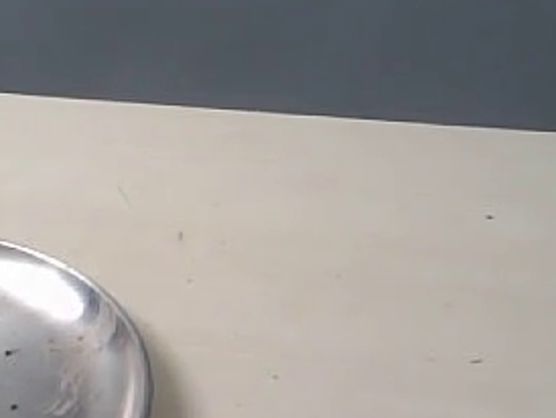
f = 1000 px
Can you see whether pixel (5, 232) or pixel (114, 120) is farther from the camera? pixel (114, 120)
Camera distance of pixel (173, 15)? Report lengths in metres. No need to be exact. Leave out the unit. 0.99
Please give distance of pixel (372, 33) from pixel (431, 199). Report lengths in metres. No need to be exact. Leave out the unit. 0.44
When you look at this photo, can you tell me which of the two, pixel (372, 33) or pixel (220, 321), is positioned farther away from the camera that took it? pixel (372, 33)
